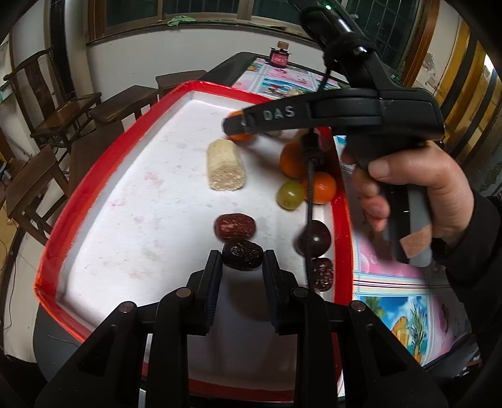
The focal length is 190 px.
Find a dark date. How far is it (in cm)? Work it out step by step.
Position in the image: (242, 255)
Edges: (239, 270), (245, 239)
Span in the image = √((245 - 239)² + (270 - 239)²) = 32 px
Real span ≈ 2.1 cm
Depth = focal length · real span / span in the image = 190 · 2.1 / 32 = 12.5 cm
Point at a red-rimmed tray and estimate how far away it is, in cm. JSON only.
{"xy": [116, 153], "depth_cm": 14.1}
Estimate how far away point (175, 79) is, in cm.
102.1
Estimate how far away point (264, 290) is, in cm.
12.4
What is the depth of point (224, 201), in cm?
15.9
